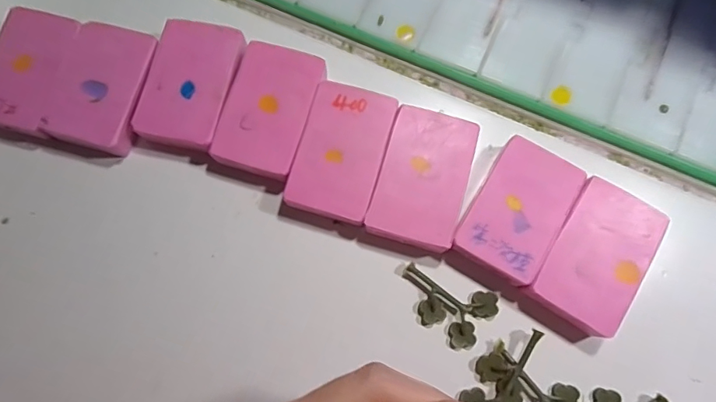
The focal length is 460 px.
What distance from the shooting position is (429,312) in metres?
0.24

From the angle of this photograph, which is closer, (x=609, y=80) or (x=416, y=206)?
(x=416, y=206)

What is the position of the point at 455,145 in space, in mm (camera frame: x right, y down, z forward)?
(52, -30, 245)

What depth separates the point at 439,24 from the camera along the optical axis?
10.65 inches

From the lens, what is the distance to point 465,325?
23.6cm

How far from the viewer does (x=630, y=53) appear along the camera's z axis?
0.873 feet

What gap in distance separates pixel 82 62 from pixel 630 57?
307mm

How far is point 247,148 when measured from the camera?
9.66 inches

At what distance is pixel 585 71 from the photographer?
26.5 centimetres

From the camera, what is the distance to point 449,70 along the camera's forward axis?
10.51 inches

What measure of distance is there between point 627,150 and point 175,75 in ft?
0.84

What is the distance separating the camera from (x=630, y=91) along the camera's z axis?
0.857 ft

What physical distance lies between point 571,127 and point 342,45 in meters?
0.14

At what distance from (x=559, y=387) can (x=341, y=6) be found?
23.9 cm

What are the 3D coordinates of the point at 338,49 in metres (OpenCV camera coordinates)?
(-0.012, -0.091, 0.277)

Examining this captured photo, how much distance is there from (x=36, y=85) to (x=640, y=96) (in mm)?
333

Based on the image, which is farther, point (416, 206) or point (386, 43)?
point (386, 43)

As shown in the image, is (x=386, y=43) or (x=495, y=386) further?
(x=386, y=43)

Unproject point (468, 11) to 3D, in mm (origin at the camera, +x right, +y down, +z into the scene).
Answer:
(65, -112, 273)

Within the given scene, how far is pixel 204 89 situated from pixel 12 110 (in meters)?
0.10

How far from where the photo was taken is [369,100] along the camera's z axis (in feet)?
0.82
